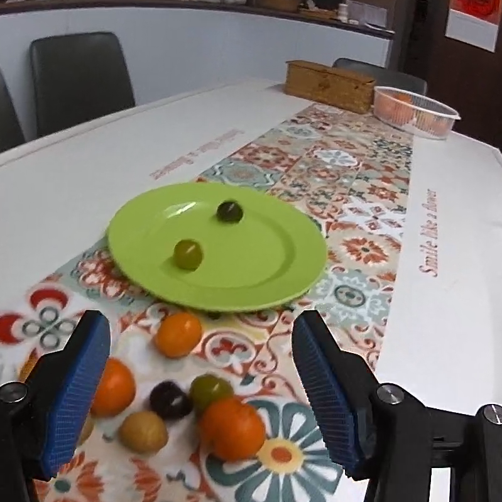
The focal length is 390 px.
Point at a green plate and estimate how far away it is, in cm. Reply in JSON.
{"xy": [263, 261], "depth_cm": 38.0}
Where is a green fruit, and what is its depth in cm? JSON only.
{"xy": [207, 388], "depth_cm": 22.9}
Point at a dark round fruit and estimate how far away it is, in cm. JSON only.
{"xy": [169, 399], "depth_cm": 22.1}
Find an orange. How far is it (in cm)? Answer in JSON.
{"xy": [117, 388], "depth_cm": 21.7}
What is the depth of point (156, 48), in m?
1.537
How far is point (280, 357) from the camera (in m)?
0.282
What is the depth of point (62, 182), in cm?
50.7
